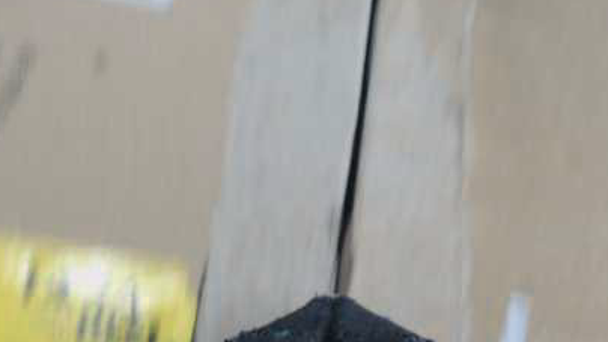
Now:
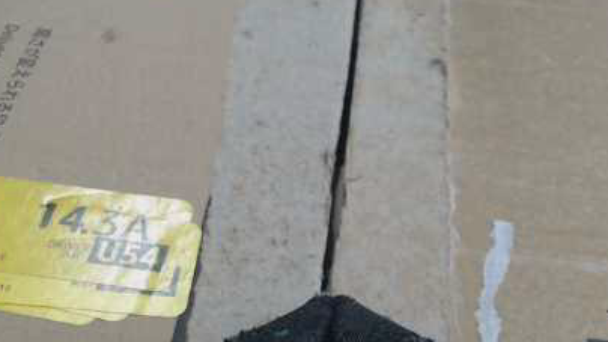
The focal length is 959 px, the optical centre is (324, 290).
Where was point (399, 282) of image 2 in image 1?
out of view
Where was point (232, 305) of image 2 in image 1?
out of view
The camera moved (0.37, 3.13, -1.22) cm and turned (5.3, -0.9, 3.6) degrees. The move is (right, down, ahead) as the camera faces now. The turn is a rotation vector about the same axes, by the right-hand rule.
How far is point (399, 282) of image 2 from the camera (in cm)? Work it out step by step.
In image 1: out of view, so can't triangulate
Estimated depth ≈ 18.0 cm
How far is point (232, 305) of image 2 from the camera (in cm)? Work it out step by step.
In image 1: out of view, so can't triangulate
Estimated depth ≈ 17.4 cm
